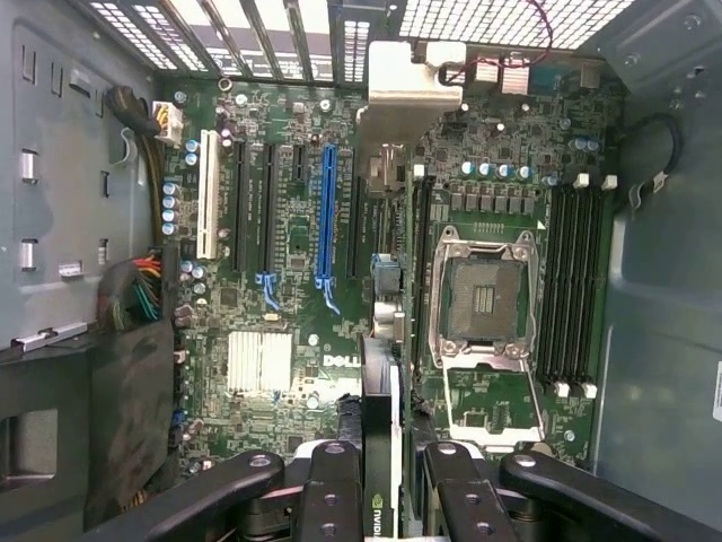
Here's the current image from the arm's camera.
Query: How far does the camera sit from the gpu at (382, 429)?
Result: About 0.126 m
Query: How far is point (645, 188) beyond point (106, 448) as seen from the camera?
Result: About 0.073 m
Query: Estimate the distance between the camera and point (434, 276).
Result: About 0.319 m
Query: Guess how far point (705, 186) is from the lens.
Result: About 0.240 m
